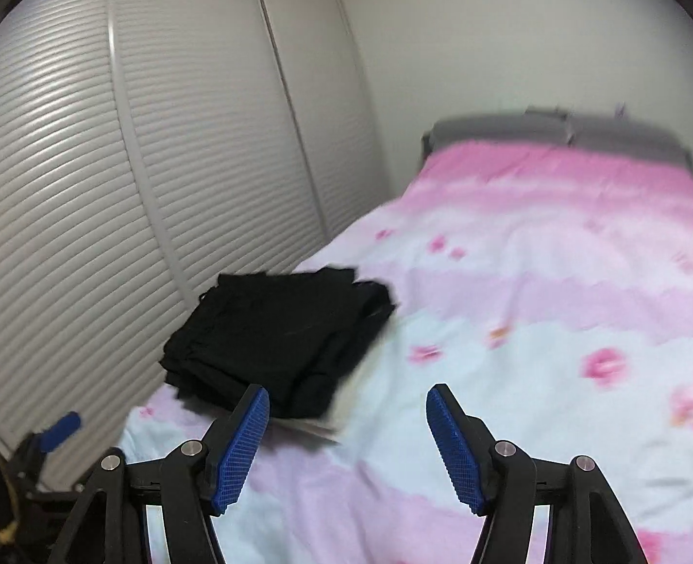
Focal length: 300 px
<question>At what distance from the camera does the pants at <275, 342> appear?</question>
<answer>~0.338 metres</answer>
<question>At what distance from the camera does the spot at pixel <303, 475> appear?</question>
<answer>~0.269 metres</answer>
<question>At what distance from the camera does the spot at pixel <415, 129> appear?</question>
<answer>~2.022 metres</answer>
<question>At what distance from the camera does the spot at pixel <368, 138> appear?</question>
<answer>~2.089 metres</answer>
